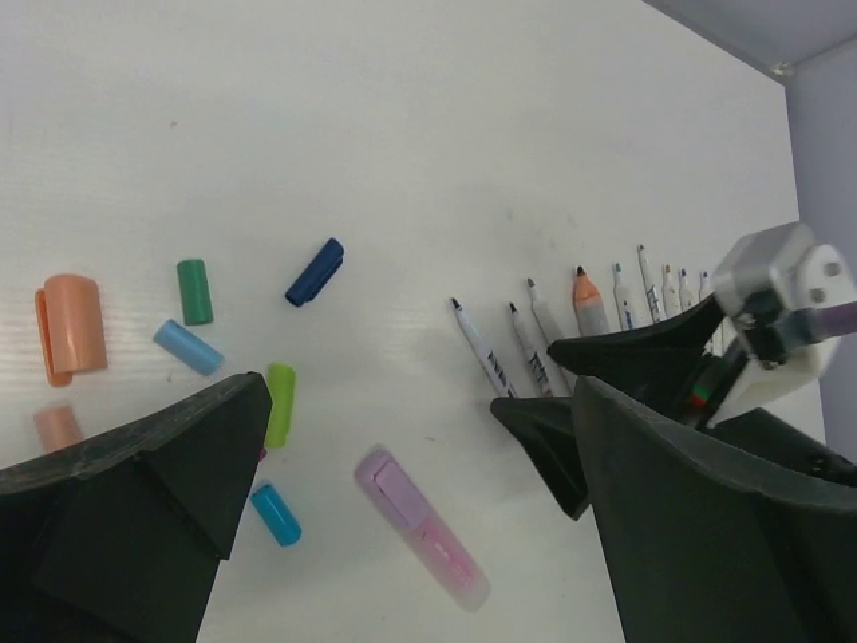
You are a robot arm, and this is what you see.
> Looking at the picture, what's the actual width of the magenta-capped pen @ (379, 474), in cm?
Approx. 2.4 cm.
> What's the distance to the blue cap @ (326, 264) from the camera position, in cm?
Approx. 28.4 cm.
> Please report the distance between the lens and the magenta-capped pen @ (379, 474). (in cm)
Approx. 28.2 cm.
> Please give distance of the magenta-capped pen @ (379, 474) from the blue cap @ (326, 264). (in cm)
Approx. 11.7 cm.
